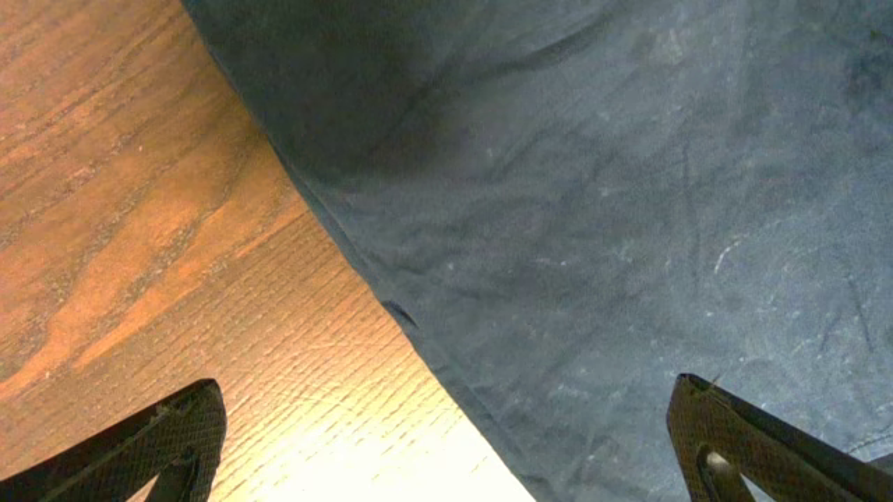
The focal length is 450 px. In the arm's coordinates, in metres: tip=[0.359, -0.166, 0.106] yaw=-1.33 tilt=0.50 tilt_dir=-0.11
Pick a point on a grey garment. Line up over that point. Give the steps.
Grey garment: pixel (590, 172)
Going straight down, the gripper lands at: (396, 336)
Gap right in the picture ≈ 0.089 m
Gap up in the picture ≈ 0.076 m
Picture right, in the arm's axes = (cos(yaw), sin(yaw)) = (cos(-1.33), sin(-1.33)) = (0.238, -0.971)
Picture up, in the arm's axes = (-sin(yaw), cos(yaw)) = (0.971, 0.238)
Move = gap right * picture right + gap up * picture up = 0.089 * (0.238, -0.971) + 0.076 * (0.971, 0.238) = (0.095, -0.068) m
New position = tip + move = (0.359, -0.166) + (0.095, -0.068) = (0.454, -0.234) m
Length of the move = sqrt(0.095^2 + (-0.068)^2) = 0.117 m
Lined up already (within 0.02 m)? 0.117 >= 0.02, so no
